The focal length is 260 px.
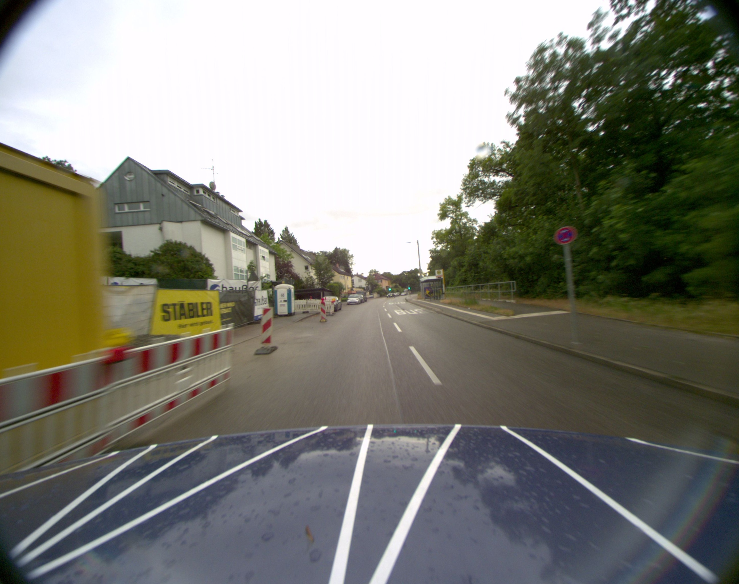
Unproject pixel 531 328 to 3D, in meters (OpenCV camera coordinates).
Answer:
(5.72, 1.18, 9.27)

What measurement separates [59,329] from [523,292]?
21.8 metres

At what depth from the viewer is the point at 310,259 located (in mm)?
54665

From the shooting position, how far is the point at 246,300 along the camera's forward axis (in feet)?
44.8

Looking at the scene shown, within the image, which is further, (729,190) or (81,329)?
(729,190)

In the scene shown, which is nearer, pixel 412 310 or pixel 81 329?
pixel 81 329

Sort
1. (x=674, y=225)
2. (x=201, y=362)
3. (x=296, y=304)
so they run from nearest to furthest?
1. (x=201, y=362)
2. (x=674, y=225)
3. (x=296, y=304)

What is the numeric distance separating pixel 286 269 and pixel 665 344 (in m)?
38.4

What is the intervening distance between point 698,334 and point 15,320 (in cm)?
1144

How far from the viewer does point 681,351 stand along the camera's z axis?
5412 mm

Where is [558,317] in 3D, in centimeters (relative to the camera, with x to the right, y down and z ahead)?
(775, 93, 1073)

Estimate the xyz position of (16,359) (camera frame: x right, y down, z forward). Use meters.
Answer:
(-2.95, 0.54, 2.16)

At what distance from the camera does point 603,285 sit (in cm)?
1130

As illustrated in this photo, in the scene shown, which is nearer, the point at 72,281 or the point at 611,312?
the point at 72,281

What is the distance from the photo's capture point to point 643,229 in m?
9.10

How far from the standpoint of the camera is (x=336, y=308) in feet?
76.3

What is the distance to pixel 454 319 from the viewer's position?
14087 millimetres

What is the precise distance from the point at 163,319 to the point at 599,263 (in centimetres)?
1806

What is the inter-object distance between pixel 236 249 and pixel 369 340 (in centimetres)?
2187

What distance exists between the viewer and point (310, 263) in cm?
5257

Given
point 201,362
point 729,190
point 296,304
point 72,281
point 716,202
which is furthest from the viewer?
point 296,304

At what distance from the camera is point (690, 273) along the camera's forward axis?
29.9 feet

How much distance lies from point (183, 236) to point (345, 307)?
16.8 m
